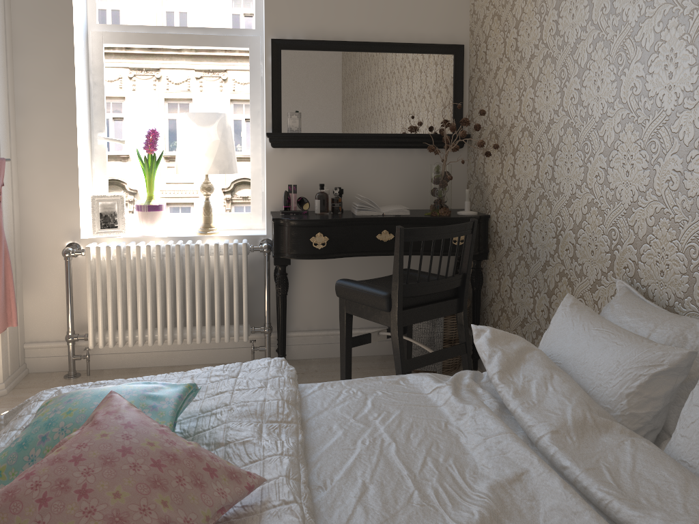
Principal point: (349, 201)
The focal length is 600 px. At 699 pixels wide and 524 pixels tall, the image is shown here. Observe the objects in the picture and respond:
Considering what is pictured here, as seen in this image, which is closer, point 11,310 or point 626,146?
point 626,146

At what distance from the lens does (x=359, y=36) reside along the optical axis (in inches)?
128

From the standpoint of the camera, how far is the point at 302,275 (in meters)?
3.30

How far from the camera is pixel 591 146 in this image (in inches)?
84.3

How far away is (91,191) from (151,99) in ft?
1.97

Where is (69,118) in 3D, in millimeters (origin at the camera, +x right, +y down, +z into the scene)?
(-1421, -421, 3054)

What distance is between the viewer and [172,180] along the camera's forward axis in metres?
3.40

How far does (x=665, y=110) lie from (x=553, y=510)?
120 cm

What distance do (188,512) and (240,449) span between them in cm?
31

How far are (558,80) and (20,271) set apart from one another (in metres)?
2.72

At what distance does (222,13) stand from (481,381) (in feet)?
8.38

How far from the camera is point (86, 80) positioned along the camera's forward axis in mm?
3241

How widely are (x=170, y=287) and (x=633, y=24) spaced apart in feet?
7.70

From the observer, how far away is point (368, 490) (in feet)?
3.84

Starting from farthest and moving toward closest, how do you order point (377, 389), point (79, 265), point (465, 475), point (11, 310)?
point (79, 265)
point (11, 310)
point (377, 389)
point (465, 475)

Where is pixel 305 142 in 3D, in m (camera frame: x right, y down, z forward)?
(-0.23, -0.31, 3.21)

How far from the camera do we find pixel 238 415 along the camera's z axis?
53.5 inches

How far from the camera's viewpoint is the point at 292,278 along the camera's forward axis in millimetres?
3295

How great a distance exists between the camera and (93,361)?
10.3ft

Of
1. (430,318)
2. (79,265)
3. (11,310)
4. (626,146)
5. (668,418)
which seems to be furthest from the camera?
(79,265)

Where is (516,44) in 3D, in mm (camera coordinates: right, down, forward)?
(761, -715, 2746)

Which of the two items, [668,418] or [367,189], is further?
[367,189]
